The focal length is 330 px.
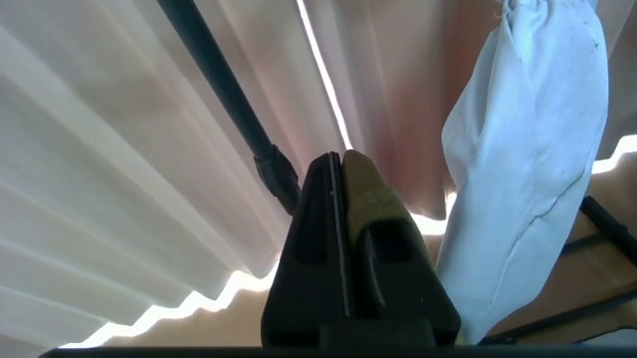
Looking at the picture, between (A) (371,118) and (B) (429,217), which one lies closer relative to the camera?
(A) (371,118)

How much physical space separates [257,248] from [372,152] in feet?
1.635

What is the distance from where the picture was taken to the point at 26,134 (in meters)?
0.547

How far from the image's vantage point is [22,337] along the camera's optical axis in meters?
1.010

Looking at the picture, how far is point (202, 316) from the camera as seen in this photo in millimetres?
1174

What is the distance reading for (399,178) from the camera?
0.865m

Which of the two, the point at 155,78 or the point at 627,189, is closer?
the point at 155,78

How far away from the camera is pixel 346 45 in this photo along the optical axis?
0.538m

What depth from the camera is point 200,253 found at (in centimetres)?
96.5

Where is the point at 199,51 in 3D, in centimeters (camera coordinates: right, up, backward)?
(-7.6, 8.3, -21.2)

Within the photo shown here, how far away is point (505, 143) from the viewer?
14.9cm

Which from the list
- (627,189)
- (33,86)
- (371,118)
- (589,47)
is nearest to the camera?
(589,47)

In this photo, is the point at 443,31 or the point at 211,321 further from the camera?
the point at 211,321

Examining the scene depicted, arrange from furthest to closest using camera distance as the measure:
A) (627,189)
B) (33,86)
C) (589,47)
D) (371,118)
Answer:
(627,189) → (371,118) → (33,86) → (589,47)

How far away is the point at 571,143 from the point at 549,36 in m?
0.067

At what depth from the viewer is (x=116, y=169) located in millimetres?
655

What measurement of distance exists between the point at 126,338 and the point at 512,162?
1.465 meters

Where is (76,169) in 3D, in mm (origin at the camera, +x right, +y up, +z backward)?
(-471, 13, -626)

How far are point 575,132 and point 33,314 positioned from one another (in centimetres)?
131.7

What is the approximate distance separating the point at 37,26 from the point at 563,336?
122.6 centimetres

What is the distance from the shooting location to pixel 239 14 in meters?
0.489

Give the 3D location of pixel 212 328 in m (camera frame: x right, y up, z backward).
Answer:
(-0.367, -0.548, -1.139)

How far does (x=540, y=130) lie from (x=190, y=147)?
62.8cm
